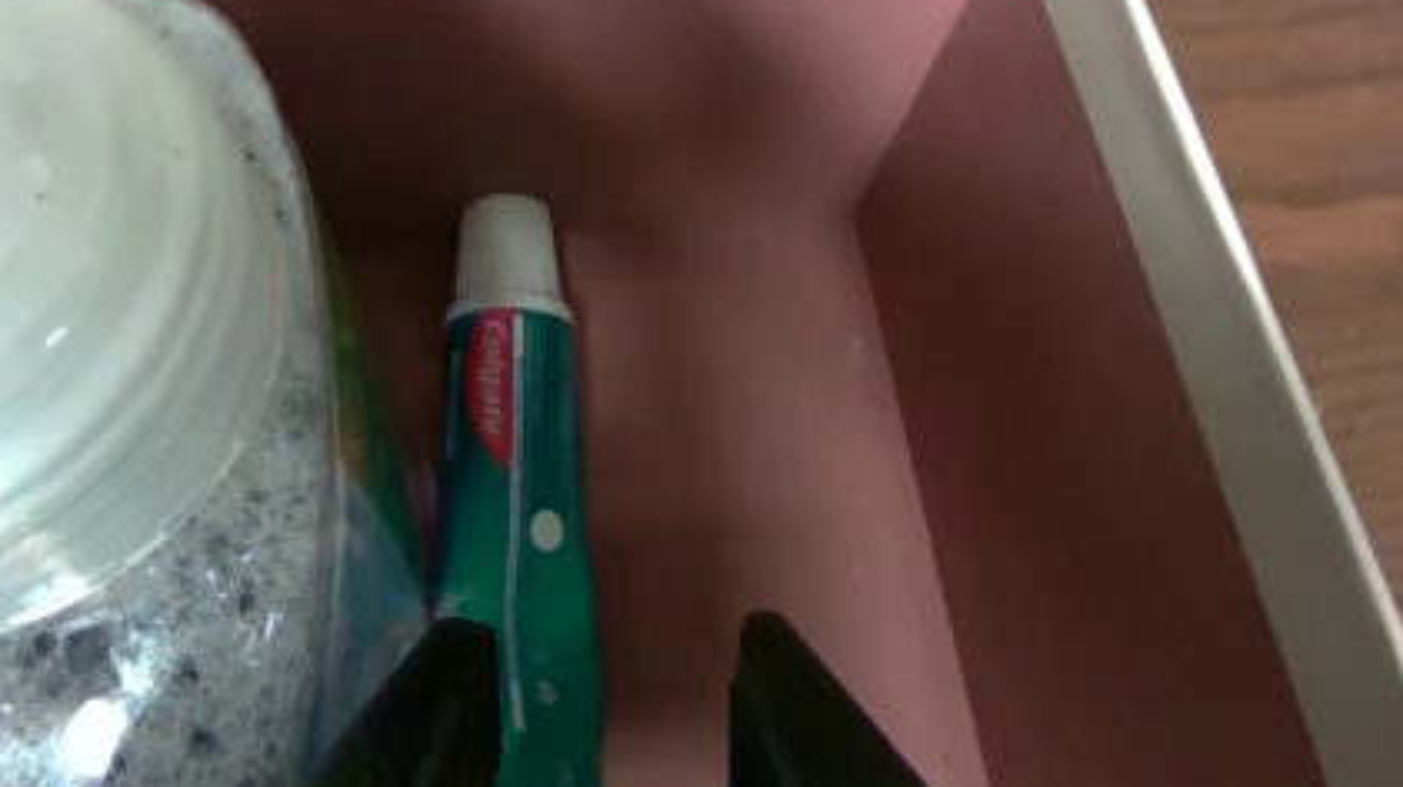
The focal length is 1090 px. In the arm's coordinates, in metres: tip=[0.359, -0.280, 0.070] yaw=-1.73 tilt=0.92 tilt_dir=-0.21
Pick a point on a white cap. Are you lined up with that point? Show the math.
White cap: pixel (508, 248)
Going straight down, the gripper lands at: (550, 726)
Offset right in the image ≈ -0.009 m
Offset up in the image ≈ 0.074 m
Image right, in the arm's axes = (cos(yaw), sin(yaw)) = (cos(-1.73), sin(-1.73)) = (-0.159, -0.987)
Image up, in the arm's axes = (-sin(yaw), cos(yaw)) = (0.987, -0.159)
Move = offset right · image right + offset up · image up = -0.009 · (-0.159, -0.987) + 0.074 · (0.987, -0.159) = (0.074, -0.003) m
Target = tip + move = (0.359, -0.280) + (0.074, -0.003) = (0.433, -0.283) m
Distance to move = √(0.074² + (-0.003)²) = 0.074 m
Lined up (within 0.02 m)? 0.074 ≥ 0.02, so no
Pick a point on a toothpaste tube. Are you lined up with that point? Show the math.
Toothpaste tube: pixel (518, 581)
Going straight down, the gripper lands at: (550, 726)
Offset right in the image ≈ -0.005 m
Offset up in the image ≈ 0.019 m
Image right, in the arm's axes = (cos(yaw), sin(yaw)) = (cos(-1.73), sin(-1.73)) = (-0.159, -0.987)
Image up, in the arm's axes = (-sin(yaw), cos(yaw)) = (0.987, -0.159)
Move = offset right · image right + offset up · image up = -0.005 · (-0.159, -0.987) + 0.019 · (0.987, -0.159) = (0.020, 0.002) m
Target = tip + move = (0.359, -0.280) + (0.020, 0.002) = (0.379, -0.278) m
Distance to move = √(0.020² + 0.002²) = 0.02010 m
Lined up (within 0.02 m)? 0.02010 ≥ 0.02, so no
